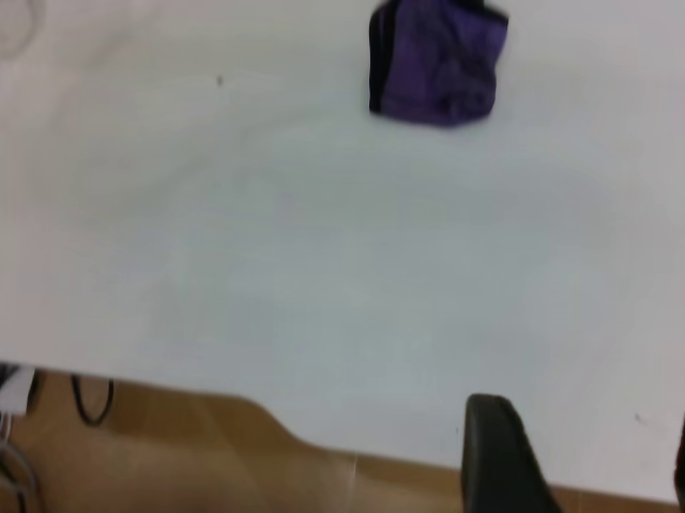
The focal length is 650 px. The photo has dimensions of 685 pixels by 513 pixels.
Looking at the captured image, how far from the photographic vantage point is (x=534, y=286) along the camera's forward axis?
0.46 meters

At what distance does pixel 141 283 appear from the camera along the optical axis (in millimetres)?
487

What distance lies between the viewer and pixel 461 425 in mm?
438

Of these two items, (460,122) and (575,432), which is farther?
(460,122)

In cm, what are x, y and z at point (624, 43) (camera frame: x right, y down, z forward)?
(22.4, -17.1, 51.1)

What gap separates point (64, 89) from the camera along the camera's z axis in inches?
21.36

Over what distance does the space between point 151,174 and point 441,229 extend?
22.9cm

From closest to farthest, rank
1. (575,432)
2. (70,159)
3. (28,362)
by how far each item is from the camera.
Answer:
(575,432) → (28,362) → (70,159)

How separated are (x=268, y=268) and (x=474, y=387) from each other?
0.17 m

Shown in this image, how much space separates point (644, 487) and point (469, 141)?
10.52 inches

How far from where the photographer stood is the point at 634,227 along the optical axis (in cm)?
46.9

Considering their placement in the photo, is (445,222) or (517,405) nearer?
(517,405)

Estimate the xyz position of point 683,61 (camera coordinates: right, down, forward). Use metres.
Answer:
(0.266, -0.154, 0.503)

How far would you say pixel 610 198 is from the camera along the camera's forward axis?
0.48 m

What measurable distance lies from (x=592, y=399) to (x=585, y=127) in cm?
20.2

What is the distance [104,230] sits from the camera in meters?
0.50

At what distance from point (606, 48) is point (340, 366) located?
1.054ft

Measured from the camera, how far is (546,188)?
0.48m

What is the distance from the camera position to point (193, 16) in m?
0.55

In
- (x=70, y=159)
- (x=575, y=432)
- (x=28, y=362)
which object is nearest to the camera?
(x=575, y=432)

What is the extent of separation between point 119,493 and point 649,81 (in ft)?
2.48

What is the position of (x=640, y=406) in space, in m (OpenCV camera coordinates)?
(0.200, 0.096, 0.433)
